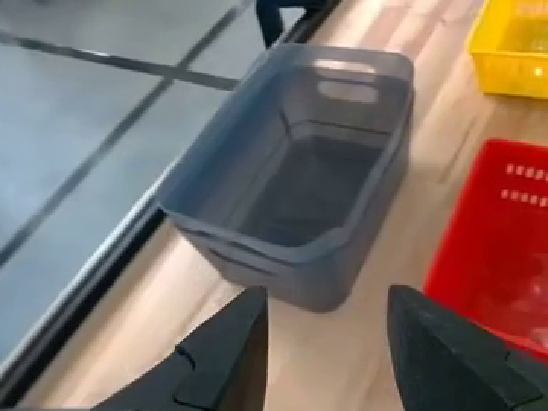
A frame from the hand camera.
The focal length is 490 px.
* **the point at (127, 26) depth from viewpoint (m):** 2.7
* **the point at (340, 25)-the point at (40, 43) closer to camera:** point at (340, 25)
* **the point at (8, 116) camera distance (m):** 2.5
* **nearest pick (the point at (2, 6), the point at (76, 69)):** point at (76, 69)
* **dist the point at (127, 26) to the point at (8, 116) (m):** 0.8
* **measured depth of the point at (35, 337) (m):** 0.4
